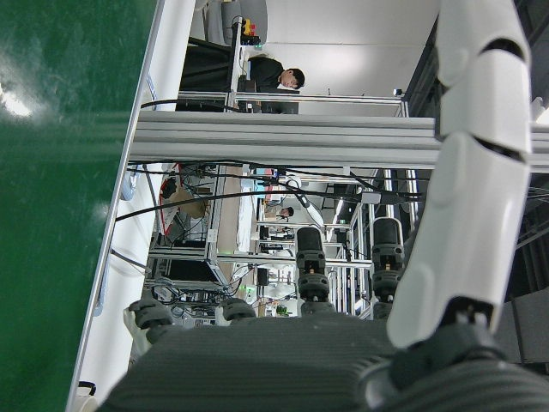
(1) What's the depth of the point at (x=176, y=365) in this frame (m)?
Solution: I'd say 0.152 m.
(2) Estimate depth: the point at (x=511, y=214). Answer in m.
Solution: The camera is 0.157 m from the point at (x=511, y=214).
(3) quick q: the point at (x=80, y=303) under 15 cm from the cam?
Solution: no
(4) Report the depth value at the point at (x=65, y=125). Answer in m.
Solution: 0.241 m.
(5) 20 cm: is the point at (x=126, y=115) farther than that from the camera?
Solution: yes
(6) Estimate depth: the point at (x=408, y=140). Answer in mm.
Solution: Roughly 498 mm from the viewpoint.
